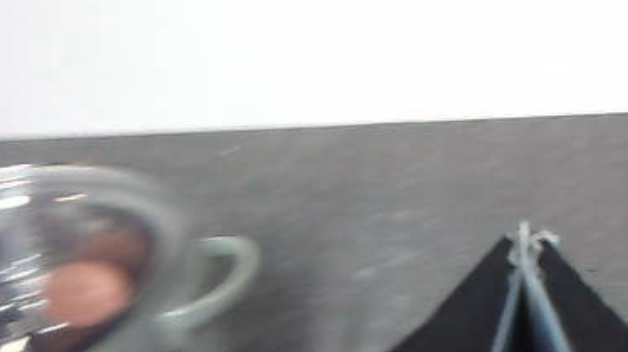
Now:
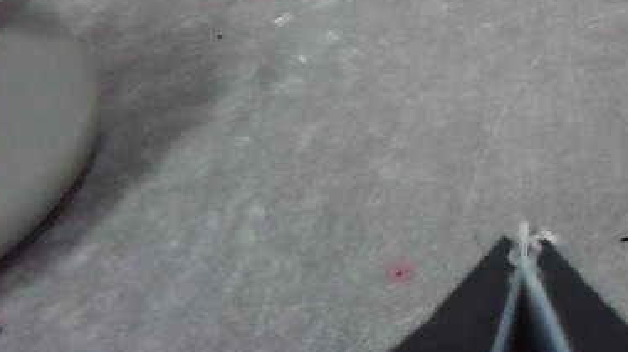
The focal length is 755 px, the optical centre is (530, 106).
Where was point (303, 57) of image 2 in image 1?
[386, 321]
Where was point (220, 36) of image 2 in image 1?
[318, 283]
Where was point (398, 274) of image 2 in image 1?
out of view
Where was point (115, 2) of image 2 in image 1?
[228, 226]
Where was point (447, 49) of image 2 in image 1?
hidden
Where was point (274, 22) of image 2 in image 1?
[362, 275]
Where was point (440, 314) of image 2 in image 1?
on the gripper
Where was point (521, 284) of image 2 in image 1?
on the gripper
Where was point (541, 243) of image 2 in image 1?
on the gripper
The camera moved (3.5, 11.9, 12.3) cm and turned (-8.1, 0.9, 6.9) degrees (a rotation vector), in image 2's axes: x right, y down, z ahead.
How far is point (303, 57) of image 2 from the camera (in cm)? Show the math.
Same point in image 1: (386, 321)
Lens distortion: small
With the camera's turn undone = (386, 321) rotated by (8.1, -0.9, -6.9) degrees = (398, 226)
Parallax in y = 226 − 57 = 169 px
Pixels from centre = 226 − 106 = 120 px
Depth = (focal length × move down − pixels from centre × move ahead) ÷ parallax = (755 × 11.9 − 120 × 12.3) ÷ 169 = (8984.5 − 1476) ÷ 169 = 7508.5 ÷ 169 = 44.4 cm
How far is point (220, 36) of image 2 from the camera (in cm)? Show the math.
Same point in image 1: (318, 283)
Lens distortion: small
With the camera's turn undone = (318, 283) rotated by (8.1, -0.9, -6.9) degrees = (327, 198)
Parallax in y = 198 − 36 = 162 px
Pixels from centre = 198 − 106 = 92 px
Depth = (focal length × move down − pixels from centre × move ahead) ÷ parallax = (755 × 11.9 − 92 × 12.3) ÷ 162 = (8984.5 − 1131.6) ÷ 162 = 7852.9 ÷ 162 = 48.5 cm
